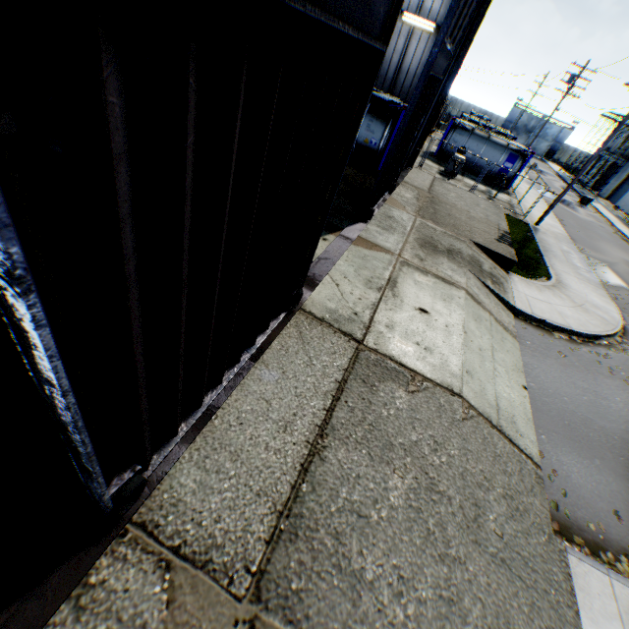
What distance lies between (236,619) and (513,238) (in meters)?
19.2

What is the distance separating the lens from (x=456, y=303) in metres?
8.89

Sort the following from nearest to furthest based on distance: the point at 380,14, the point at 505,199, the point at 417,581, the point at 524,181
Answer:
1. the point at 380,14
2. the point at 417,581
3. the point at 505,199
4. the point at 524,181

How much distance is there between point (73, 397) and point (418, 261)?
9.74m

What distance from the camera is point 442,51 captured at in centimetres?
886

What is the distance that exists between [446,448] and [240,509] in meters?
3.44

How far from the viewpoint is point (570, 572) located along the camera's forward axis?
489cm

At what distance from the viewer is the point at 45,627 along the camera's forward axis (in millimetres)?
2693

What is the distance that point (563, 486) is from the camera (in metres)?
6.30

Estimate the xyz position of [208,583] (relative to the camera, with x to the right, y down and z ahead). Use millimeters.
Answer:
(-1074, 2733, 3197)

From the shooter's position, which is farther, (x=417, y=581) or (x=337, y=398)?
(x=337, y=398)

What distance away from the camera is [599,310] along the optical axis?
13125 millimetres

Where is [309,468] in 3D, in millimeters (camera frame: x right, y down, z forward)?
(-74, 2119, 4332)

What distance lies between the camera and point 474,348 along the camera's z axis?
7.75m

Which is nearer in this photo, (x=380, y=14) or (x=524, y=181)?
(x=380, y=14)

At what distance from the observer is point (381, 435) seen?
199 inches

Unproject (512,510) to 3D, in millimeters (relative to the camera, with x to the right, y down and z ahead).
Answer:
(3190, 3159, 5066)

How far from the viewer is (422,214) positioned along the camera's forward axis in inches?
533

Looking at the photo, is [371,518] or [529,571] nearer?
[371,518]

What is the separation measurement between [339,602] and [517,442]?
4.99 meters

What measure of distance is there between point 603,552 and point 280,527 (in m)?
5.98

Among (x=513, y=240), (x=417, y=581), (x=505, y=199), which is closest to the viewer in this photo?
(x=417, y=581)

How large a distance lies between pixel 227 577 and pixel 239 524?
478 mm
